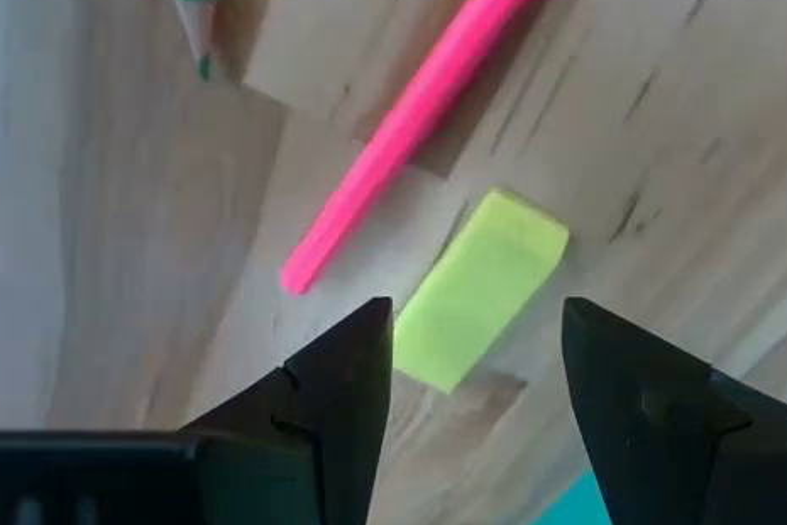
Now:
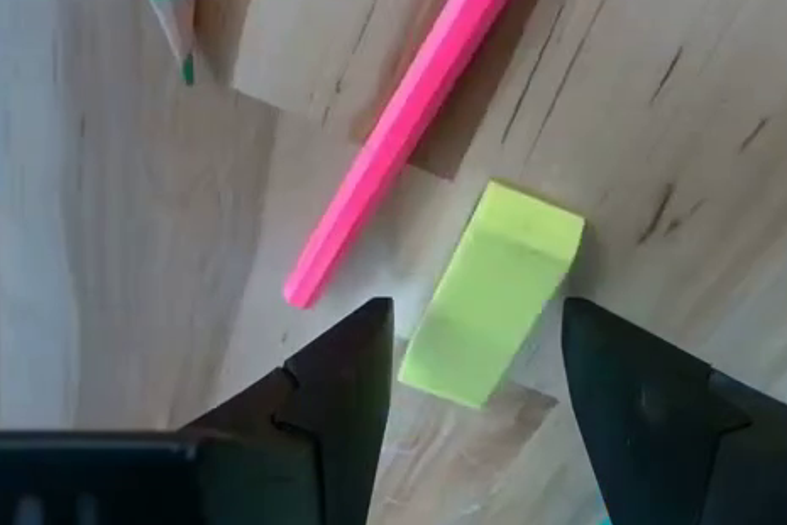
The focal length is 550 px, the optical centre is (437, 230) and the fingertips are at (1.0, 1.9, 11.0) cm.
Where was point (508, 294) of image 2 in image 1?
[492, 284]
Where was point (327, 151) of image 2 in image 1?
[331, 148]
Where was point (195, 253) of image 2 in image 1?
[193, 241]
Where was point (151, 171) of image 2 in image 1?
[156, 162]
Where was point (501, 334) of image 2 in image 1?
[484, 324]
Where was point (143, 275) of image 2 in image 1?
[137, 261]
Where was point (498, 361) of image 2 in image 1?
[477, 348]
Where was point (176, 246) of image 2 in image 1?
[174, 234]
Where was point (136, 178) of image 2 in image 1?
[140, 168]
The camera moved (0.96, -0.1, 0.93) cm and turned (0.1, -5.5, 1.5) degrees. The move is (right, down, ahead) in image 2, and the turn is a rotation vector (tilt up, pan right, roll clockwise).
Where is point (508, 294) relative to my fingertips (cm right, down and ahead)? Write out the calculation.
Match in image 1: (492, 284)
Lens distortion: small
With the camera's turn undone = (492, 284) rotated by (-0.1, 5.5, -1.5) degrees = (547, 284)
Parallax in x = 547 - 508 = 39 px
Pixels from centre = 547 - 437 = 110 px
Depth = (focal length × move right - pixels from centre × move ahead) / parallax = (550 × 0.96 - 110 × 0.93) / 39 = (528 - 102.3) / 39 = 425.7 / 39 = 10.9 cm
Right of the camera = (x - centre x) × depth / focal length = (508 - 437) × 10.9 / 550 = 1.4 cm
Down from the camera = (y - centre y) × depth / focal length = (294 - 230) × 10.9 / 550 = 1.3 cm
Offset = (right, down, depth) - fingertips = (1.4, 1.3, 10.9) - (1.0, 1.9, 11.0) = (0.4, -0.6, -0.1) cm
Is that point where the fingertips would close? yes
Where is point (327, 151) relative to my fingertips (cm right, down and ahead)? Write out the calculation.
Match in image 1: (331, 148)
Lens distortion: small
With the camera's turn undone = (331, 148) rotated by (-0.1, 5.5, -1.5) degrees = (383, 152)
Parallax in x = 383 - 327 = 56 px
Pixels from centre = 383 - 437 = -54 px
Depth = (focal length × move right - pixels from centre × move ahead) / parallax = (550 × 0.96 - (-54) × 0.93) / 56 = (528 - (-50.22)) / 56 = 578.22 / 56 = 10.3 cm
Right of the camera = (x - centre x) × depth / focal length = (327 - 437) × 10.3 / 550 = -2.1 cm
Down from the camera = (y - centre y) × depth / focal length = (151 - 230) × 10.3 / 550 = -1.5 cm
Offset = (right, down, depth) - fingertips = (-2.1, -1.5, 10.3) - (1.0, 1.9, 11.0) = (-3.1, -3.4, -0.7) cm
Is that point where the fingertips would close? no
